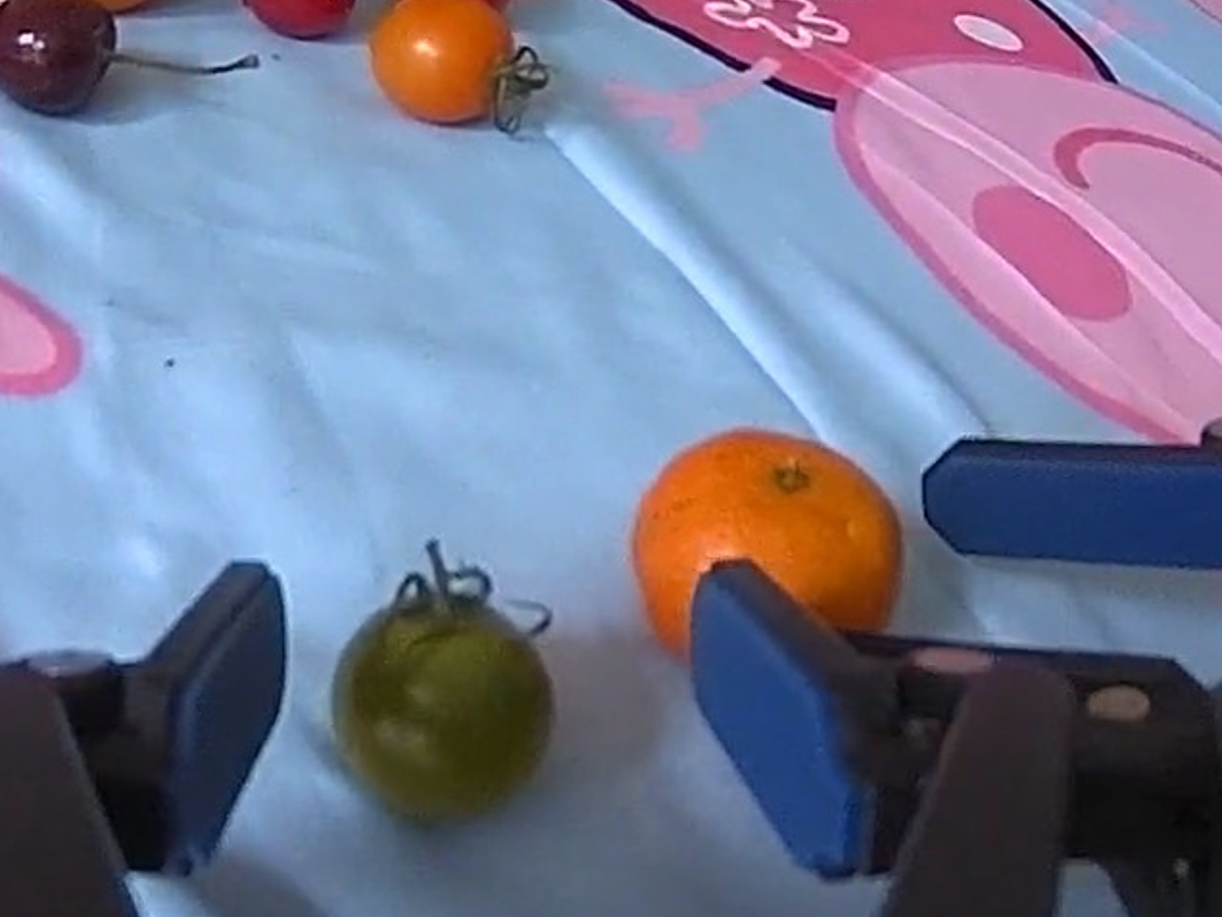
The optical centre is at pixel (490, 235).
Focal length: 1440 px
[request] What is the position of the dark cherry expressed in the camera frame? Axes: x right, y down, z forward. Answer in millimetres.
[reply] (-89, -40, 264)
